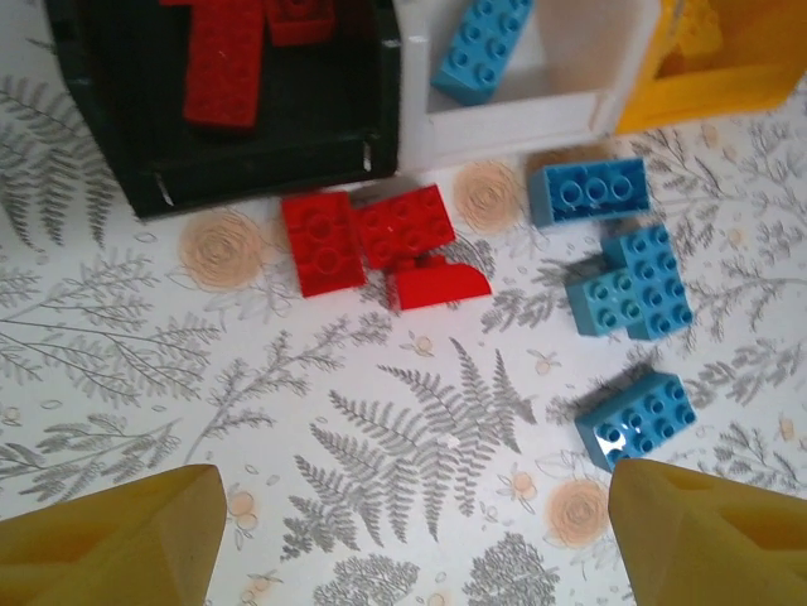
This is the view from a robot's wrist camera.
Q: Must the end effector translate rightward to align with the red lego at (325, 251)?
A) Yes
B) No
A: B)
Q: Would a 50 cm advance of the TCP along its approach vector fall short of the light blue studded brick at (483, 43)?
A) Yes
B) No
A: B)
Q: Am I, at my fingertips, closer than 7.9 cm to the black container at (309, 150)?
A) Yes
B) No
A: B)
